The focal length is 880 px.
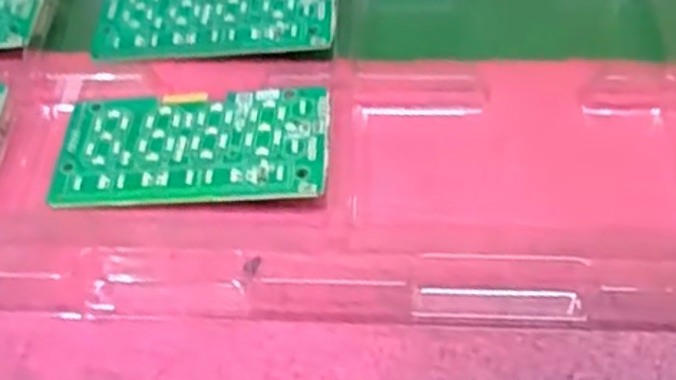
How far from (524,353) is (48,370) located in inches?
5.57

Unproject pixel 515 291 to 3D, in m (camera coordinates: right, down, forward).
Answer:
(0.054, 0.031, 0.275)

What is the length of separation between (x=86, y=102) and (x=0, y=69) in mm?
37

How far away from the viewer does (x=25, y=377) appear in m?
0.26

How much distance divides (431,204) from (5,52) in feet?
0.56

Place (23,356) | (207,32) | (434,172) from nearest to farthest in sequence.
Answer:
(23,356) < (434,172) < (207,32)

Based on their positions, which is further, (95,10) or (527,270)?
(95,10)

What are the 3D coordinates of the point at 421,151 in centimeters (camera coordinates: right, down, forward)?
(2.9, -1.3, 30.7)

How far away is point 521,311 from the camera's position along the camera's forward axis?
27.1 centimetres

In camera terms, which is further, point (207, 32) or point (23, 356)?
point (207, 32)

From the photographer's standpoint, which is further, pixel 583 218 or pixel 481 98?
pixel 481 98

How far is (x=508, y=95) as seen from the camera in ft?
1.06

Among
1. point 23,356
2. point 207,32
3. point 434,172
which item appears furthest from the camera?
point 207,32

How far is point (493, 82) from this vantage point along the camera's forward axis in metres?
0.33

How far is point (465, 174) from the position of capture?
0.30m

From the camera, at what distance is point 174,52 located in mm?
336

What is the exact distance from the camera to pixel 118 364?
0.861ft

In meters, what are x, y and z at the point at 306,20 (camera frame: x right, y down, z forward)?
(-0.012, -0.065, 0.335)

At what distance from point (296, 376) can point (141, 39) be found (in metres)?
0.15

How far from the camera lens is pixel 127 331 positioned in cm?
26.8

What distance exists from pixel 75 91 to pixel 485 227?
0.16 m

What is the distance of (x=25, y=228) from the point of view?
0.946 feet

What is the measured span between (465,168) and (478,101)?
0.103ft
